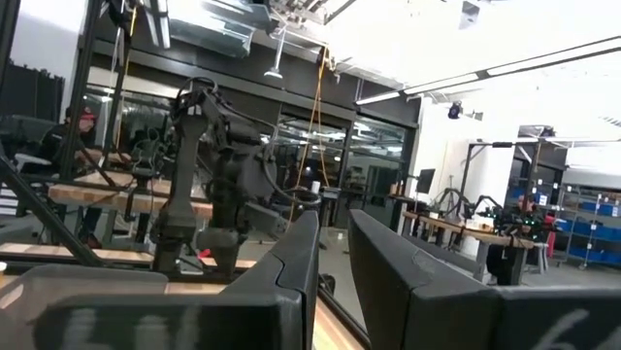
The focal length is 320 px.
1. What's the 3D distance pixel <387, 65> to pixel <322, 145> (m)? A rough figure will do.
About 1.5 m.
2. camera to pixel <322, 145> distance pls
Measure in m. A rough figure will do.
The depth is 5.0 m.
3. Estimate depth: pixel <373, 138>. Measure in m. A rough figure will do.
Roughly 5.3 m.
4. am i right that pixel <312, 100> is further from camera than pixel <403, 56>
yep
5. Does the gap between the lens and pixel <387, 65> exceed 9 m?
nope
